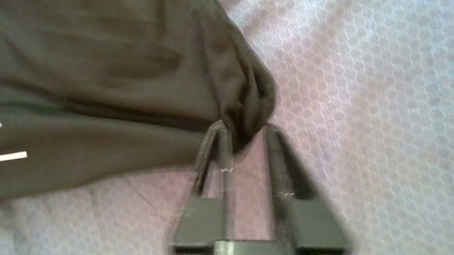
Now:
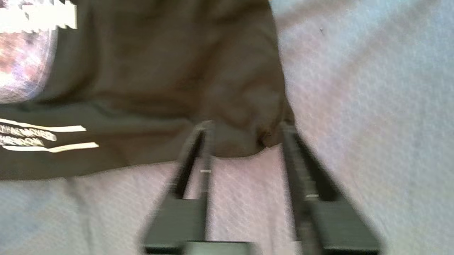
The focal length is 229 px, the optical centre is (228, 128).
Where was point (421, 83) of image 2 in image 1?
[419, 27]
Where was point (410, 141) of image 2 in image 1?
[424, 97]
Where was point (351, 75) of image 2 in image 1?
[336, 28]
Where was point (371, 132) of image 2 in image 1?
[374, 92]
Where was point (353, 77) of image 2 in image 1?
[339, 30]
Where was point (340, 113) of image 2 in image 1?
[333, 74]
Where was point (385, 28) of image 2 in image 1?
out of view
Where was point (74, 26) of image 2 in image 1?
moved
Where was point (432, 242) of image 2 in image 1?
out of view
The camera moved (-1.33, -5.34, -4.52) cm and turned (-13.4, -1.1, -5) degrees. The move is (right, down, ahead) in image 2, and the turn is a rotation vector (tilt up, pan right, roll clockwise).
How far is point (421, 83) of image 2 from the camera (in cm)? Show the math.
Match in image 1: (419, 27)
Lens distortion: small
Without the rotation = (419, 27) rotated by (13.4, 1.1, 5) degrees = (466, -27)
Shift in y = -27 - 83 = -110 px
Pixels from centre = -27 - 128 = -155 px
Depth = (focal length · move down - pixels from centre · move ahead) / shift = (229 · (-5.34) - (-155) · (-4.52)) / (-110) = (-1222.86 - 700.6) / (-110) = -1923.46 / (-110) = 17.5 cm
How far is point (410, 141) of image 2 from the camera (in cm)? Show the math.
Match in image 1: (424, 97)
Lens distortion: small
Without the rotation = (424, 97) rotated by (13.4, 1.1, 5) degrees = (447, 58)
Shift in y = 58 - 141 = -83 px
Pixels from centre = 58 - 128 = -70 px
Depth = (focal length · move down - pixels from centre · move ahead) / shift = (229 · (-5.34) - (-70) · (-4.52)) / (-83) = (-1222.86 - 316.4) / (-83) = -1539.26 / (-83) = 18.5 cm
